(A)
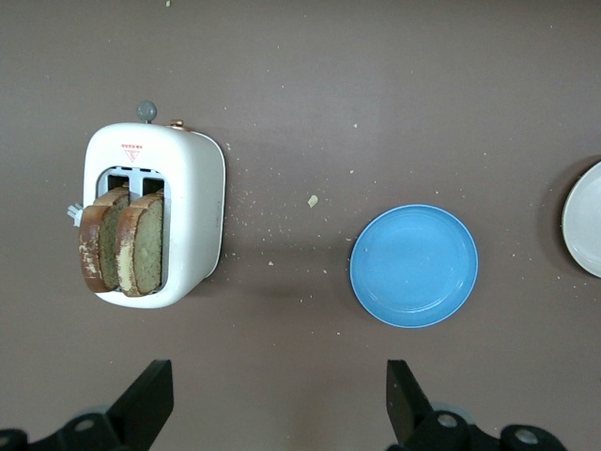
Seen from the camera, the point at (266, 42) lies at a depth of 54 centimeters.
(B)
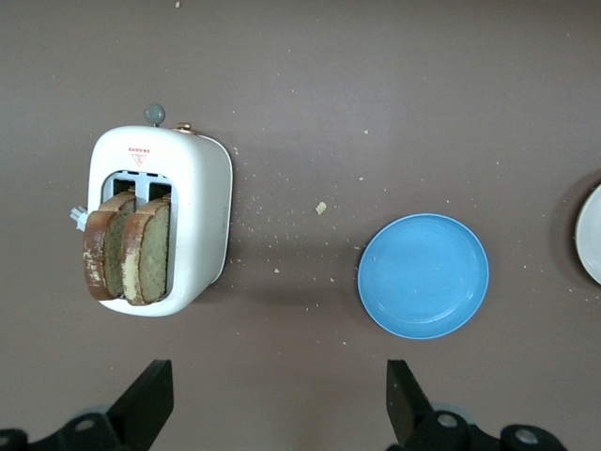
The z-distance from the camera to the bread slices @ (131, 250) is 34 centimeters.
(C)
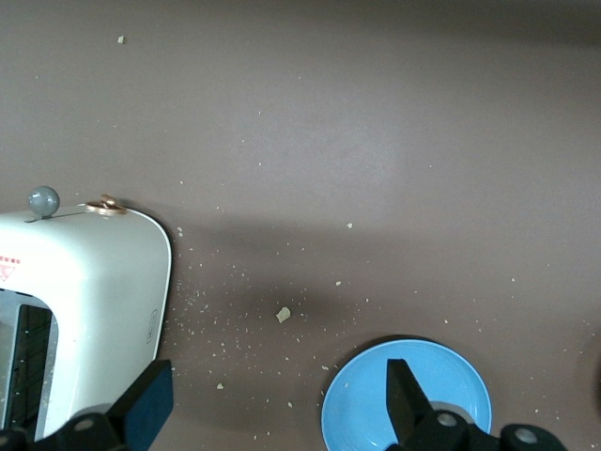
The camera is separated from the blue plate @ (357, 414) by 44 centimeters.
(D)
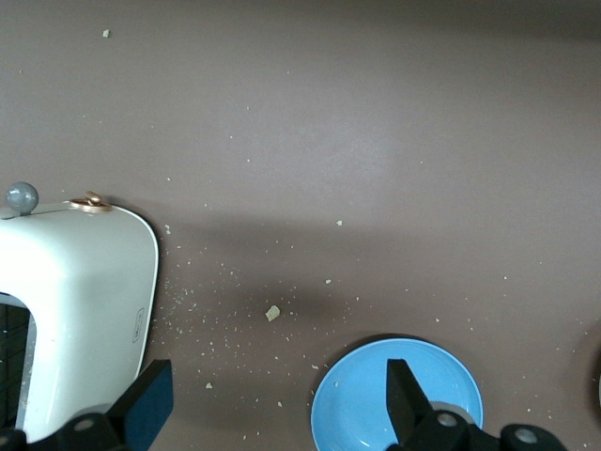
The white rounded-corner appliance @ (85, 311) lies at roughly 28 centimeters from the camera.
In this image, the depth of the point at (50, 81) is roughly 40 centimeters.
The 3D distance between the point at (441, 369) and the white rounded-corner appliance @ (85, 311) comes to 37 centimeters.
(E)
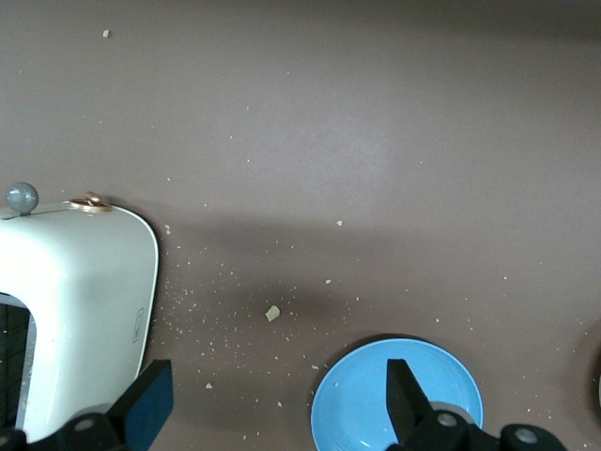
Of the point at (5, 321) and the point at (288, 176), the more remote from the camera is the point at (288, 176).
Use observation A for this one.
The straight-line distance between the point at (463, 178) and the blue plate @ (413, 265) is 16 centimeters.
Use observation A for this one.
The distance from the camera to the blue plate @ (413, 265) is 58 centimeters.
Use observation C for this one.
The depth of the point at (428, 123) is 41 centimeters.
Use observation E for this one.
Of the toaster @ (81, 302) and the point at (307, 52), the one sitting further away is the point at (307, 52).
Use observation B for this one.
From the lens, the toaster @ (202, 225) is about 43 centimeters away.
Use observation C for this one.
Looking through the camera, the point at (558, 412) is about 44 centimeters away.
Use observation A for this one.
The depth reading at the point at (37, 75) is 55 centimeters.
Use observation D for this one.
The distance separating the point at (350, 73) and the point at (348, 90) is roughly 2 centimeters.
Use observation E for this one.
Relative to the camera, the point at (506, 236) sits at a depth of 41 centimeters.
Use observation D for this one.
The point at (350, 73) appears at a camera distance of 40 centimeters.
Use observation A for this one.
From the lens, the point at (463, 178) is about 56 centimeters away.
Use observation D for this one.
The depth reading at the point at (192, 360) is 44 centimeters.
